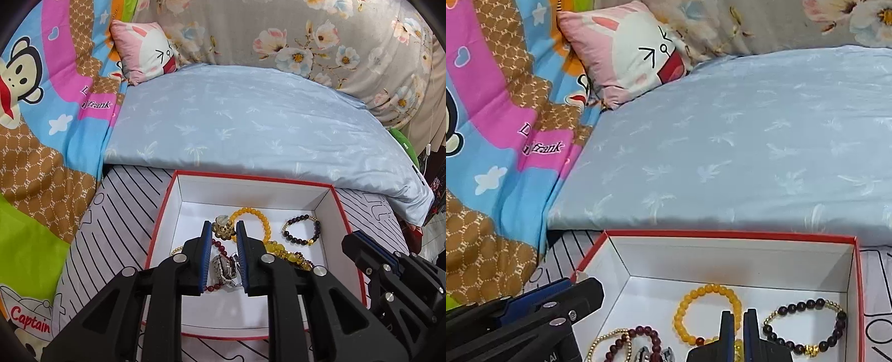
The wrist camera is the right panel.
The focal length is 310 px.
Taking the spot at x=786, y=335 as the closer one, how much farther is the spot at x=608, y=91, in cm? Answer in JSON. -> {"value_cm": 62.8}
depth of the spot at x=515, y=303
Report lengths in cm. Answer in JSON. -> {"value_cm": 14.3}
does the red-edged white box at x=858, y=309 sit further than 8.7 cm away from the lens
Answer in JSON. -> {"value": true}
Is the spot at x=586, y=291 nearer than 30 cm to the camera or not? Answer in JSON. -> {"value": true}
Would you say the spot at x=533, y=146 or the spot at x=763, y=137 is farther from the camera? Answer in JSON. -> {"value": "spot at x=533, y=146"}
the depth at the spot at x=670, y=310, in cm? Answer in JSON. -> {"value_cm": 26.4}
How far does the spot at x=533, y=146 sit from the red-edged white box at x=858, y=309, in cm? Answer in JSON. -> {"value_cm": 59.2}
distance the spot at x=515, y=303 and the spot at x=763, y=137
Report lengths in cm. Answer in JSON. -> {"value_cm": 38.6}
